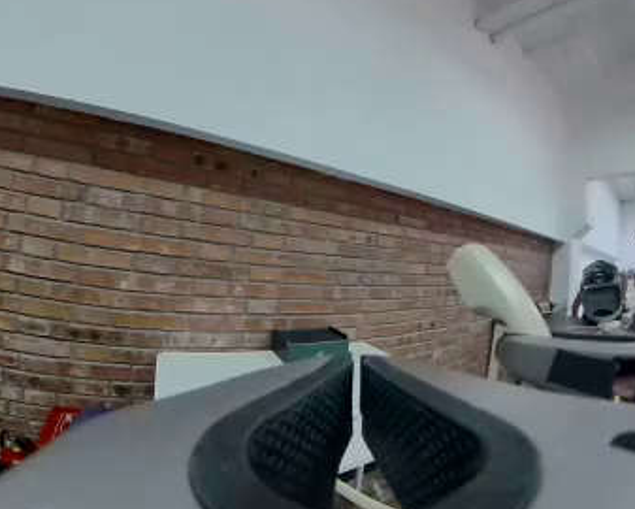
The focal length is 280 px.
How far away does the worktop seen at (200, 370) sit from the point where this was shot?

823mm

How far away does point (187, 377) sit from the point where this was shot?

757mm

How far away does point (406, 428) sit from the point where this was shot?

82mm

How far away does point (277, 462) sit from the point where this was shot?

73mm

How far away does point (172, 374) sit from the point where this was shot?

764mm

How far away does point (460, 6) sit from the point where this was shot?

1370mm

